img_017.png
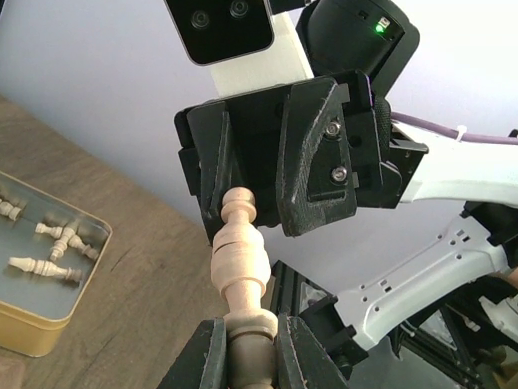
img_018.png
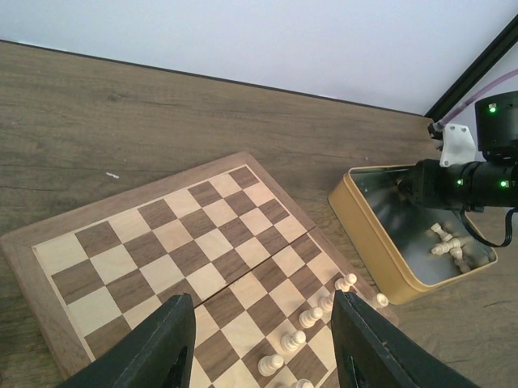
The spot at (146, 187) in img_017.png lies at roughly 81.0 cm from the camera.
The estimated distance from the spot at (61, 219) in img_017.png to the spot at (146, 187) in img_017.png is 29.7 cm.
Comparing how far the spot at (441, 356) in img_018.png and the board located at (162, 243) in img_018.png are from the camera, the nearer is the board located at (162, 243) in img_018.png.
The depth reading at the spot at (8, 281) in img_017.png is 43.0 cm.
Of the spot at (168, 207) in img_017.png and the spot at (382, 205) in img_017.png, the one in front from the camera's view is the spot at (382, 205) in img_017.png.
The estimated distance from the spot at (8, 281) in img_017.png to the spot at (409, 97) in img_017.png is 65.8 cm.
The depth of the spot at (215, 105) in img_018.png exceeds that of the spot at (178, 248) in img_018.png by 20.7 cm.
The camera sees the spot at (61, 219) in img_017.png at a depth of 51.9 cm.
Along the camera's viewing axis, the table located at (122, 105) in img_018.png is 44.8 cm out.
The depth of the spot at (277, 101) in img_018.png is 59.6 cm.
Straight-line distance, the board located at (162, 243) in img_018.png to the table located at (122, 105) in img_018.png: 24.3 cm.
